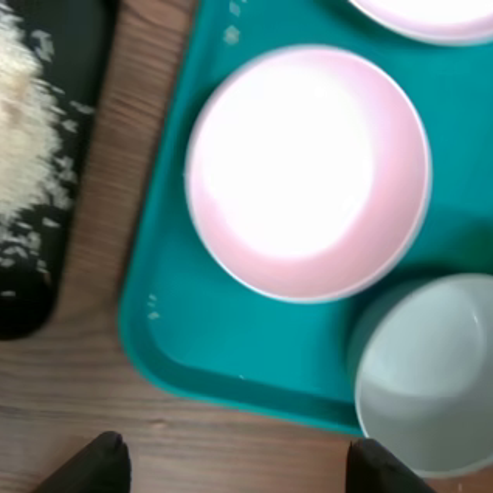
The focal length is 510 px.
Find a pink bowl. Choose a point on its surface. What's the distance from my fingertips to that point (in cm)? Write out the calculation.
Where the fingertips would meet: at (235, 459), depth ≈ 9.5 cm
Pink bowl: at (309, 171), depth ≈ 27.7 cm
Ahead = object depth − fingertip depth = 27.7 − 9.5 = 18.2 cm
Right of the fingertips ≈ 3.9 cm
Down from the fingertips ≈ -9.4 cm
Straight-line distance = √(ahead² + right² + down²) = √(18.2² + 3.9² + (-9.4)²) = 20.9 cm
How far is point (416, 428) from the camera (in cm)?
32.0
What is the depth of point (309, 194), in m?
0.280
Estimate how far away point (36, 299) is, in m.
0.279
